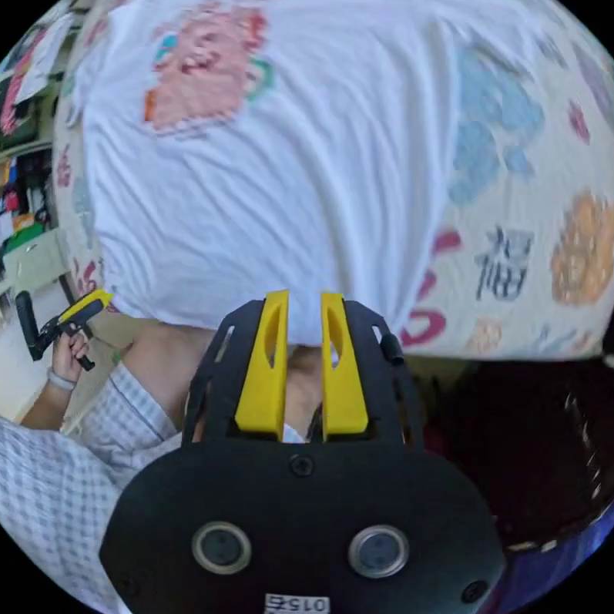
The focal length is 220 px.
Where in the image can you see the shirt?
(306, 155)

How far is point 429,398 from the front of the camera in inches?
36.70

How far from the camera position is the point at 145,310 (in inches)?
12.32

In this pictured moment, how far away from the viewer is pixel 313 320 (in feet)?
0.794

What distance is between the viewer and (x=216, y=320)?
28.4 cm
